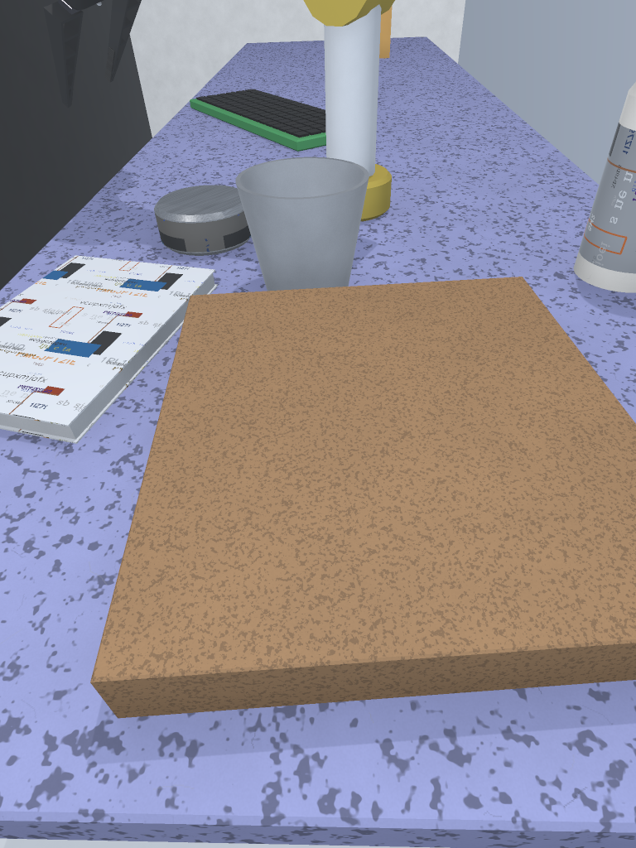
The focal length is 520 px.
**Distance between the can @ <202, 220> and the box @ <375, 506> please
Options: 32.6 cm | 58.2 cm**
32.6 cm

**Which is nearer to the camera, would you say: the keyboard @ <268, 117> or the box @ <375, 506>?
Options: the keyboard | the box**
the box

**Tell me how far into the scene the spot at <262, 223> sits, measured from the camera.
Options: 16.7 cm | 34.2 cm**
34.2 cm

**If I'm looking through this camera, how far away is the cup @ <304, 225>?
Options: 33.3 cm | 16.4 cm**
33.3 cm

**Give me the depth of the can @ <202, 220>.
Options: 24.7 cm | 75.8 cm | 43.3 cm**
43.3 cm

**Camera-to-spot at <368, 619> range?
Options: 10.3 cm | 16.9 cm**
16.9 cm

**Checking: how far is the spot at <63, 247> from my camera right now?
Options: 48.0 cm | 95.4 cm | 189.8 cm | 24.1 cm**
48.0 cm

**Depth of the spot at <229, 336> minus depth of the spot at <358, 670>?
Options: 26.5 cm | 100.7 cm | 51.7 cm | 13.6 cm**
13.6 cm

